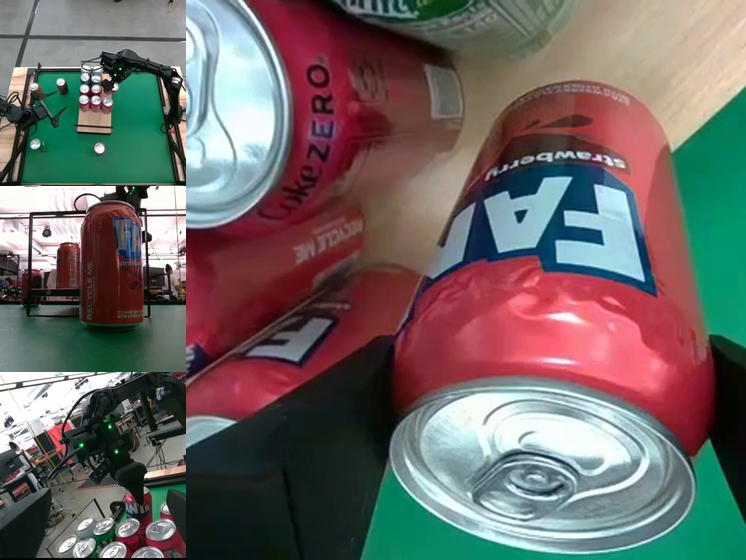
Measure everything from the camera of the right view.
The planar move that aligns the end effector with the red strawberry can at column 552, row 311 is 0.4 cm to the left and 2.1 cm up.
